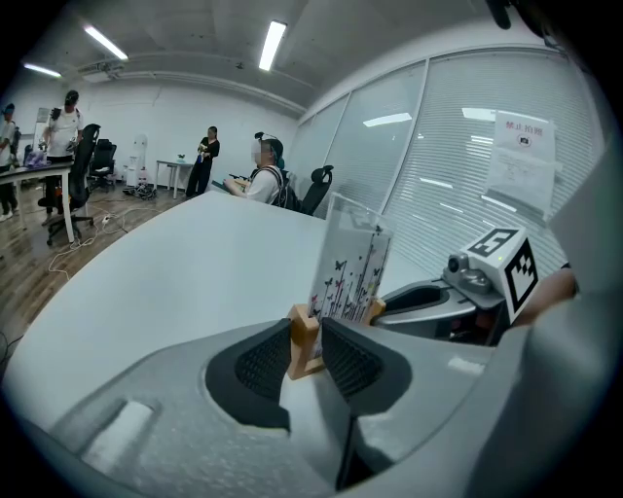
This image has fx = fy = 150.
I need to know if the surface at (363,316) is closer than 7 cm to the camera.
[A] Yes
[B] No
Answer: B
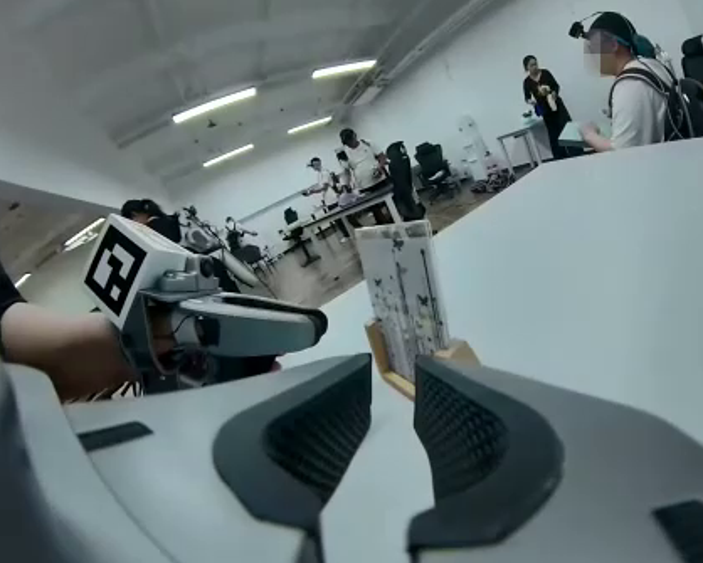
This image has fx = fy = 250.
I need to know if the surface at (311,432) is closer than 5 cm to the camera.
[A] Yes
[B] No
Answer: B
